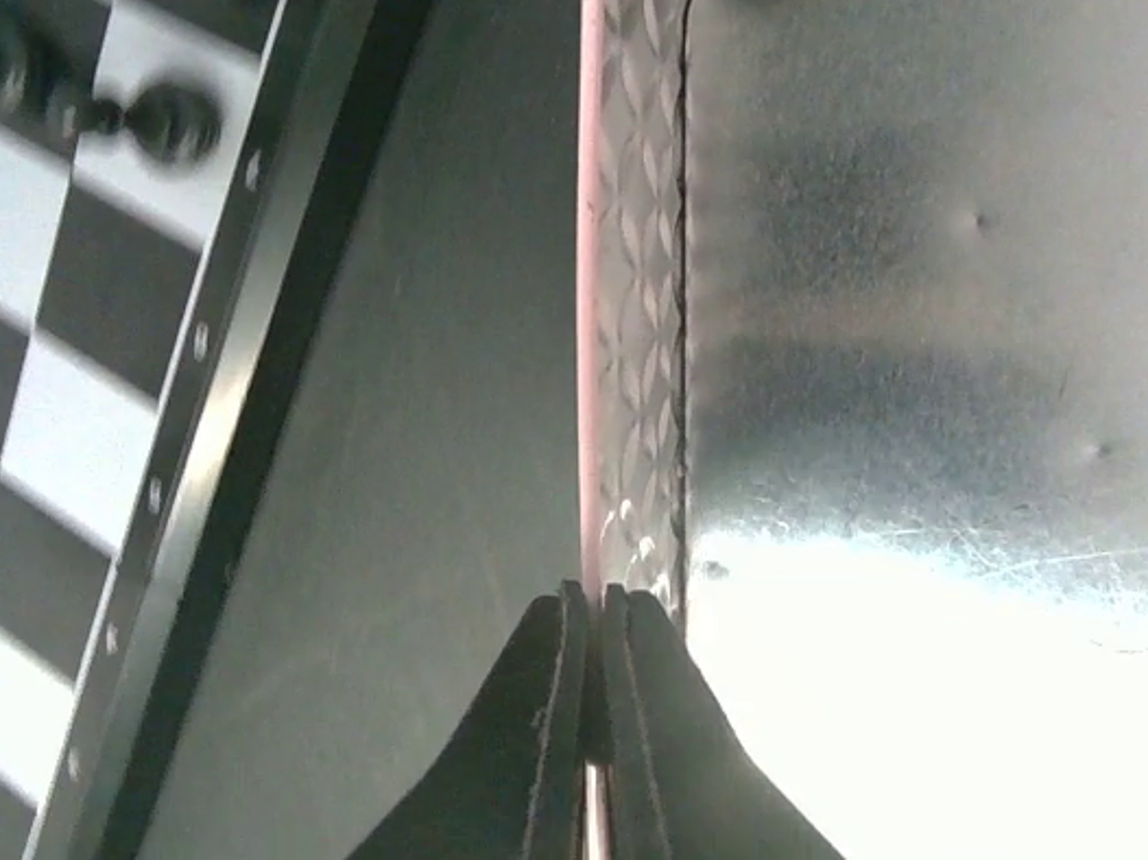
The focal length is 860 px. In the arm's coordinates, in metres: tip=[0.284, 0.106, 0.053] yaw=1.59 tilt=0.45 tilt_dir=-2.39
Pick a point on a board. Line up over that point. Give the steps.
Board: at (66, 324)
Going straight down, the gripper lands at: (654, 548)
Offset right in the image: about -0.109 m
Offset up in the image: about 0.029 m
Image right, in the arm's axes = (cos(yaw), sin(yaw)) = (cos(1.59), sin(1.59)) = (-0.019, 1.000)
Image up, in the arm's axes = (-sin(yaw), cos(yaw)) = (-1.000, -0.019)
Move = offset right * image right + offset up * image up = -0.109 * (-0.019, 1.000) + 0.029 * (-1.000, -0.019) = (-0.027, -0.110) m
Target = tip + move = (0.284, 0.106) + (-0.027, -0.110) = (0.257, -0.004) m
Length of the move = sqrt((-0.027)^2 + (-0.110)^2) = 0.113 m
Lined up already (within 0.02 m)? 0.113 >= 0.02, so no
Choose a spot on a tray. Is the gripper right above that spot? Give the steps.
Tray: at (930, 116)
Going straight down, the gripper lands at: (654, 548)
Offset right in the image: about 0.035 m
Offset up in the image: about 0.060 m
Image right, in the arm's axes = (cos(yaw), sin(yaw)) = (cos(1.59), sin(1.59)) = (-0.019, 1.000)
Image up, in the arm's axes = (-sin(yaw), cos(yaw)) = (-1.000, -0.019)
Move = offset right * image right + offset up * image up = 0.035 * (-0.019, 1.000) + 0.060 * (-1.000, -0.019) = (-0.061, 0.034) m
Target = tip + move = (0.284, 0.106) + (-0.061, 0.034) = (0.223, 0.140) m
Length of the move = sqrt((-0.061)^2 + 0.034^2) = 0.070 m
Lined up (within 0.02 m)? 0.070 >= 0.02, so no
